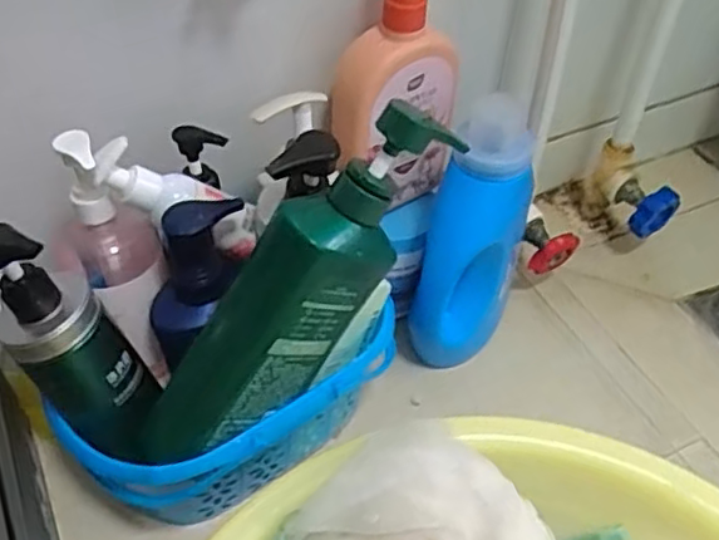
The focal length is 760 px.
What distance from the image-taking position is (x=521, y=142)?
0.579 meters

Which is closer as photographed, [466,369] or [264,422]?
[264,422]

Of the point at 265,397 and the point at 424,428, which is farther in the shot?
the point at 265,397

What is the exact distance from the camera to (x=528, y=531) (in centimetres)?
42.1

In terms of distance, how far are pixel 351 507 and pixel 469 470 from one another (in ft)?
0.218

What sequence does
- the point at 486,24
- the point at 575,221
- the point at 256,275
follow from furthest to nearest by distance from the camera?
the point at 575,221, the point at 486,24, the point at 256,275

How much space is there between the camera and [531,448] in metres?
0.461

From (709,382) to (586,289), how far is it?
0.137 meters

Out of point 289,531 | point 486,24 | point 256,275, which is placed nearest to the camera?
point 289,531

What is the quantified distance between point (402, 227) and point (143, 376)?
0.250 metres

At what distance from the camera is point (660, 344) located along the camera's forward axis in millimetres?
736

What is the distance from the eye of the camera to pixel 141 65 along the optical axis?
515mm

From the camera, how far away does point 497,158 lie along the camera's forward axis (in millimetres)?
566

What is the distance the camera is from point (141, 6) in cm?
49.2

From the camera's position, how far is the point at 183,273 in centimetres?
49.4

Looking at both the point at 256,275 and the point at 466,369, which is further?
the point at 466,369

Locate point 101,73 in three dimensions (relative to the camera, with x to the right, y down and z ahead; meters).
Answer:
(-0.173, -0.132, 0.502)

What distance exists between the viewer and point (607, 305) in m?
0.763

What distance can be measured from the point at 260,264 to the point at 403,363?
270 millimetres

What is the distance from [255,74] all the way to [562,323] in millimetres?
381

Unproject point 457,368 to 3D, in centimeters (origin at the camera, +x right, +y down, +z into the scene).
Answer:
(8.9, 9.0, 70.5)

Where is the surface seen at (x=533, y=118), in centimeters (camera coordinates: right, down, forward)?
(14.7, -12.8, 65.8)

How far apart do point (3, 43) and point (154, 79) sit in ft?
0.338
